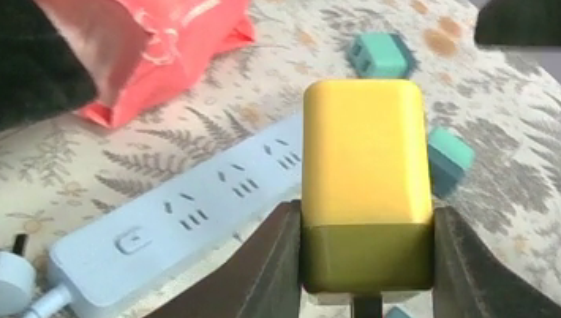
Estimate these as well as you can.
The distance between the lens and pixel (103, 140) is 44.5 centimetres.
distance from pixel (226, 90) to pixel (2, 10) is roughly 20.1 centimetres
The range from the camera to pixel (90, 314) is 35.4 centimetres.
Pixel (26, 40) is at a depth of 35.8 centimetres.
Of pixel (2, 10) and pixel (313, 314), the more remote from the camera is pixel (313, 314).
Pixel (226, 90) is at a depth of 51.2 centimetres.
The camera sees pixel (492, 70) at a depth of 66.8 centimetres.
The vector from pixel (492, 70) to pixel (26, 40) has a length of 46.3 centimetres.
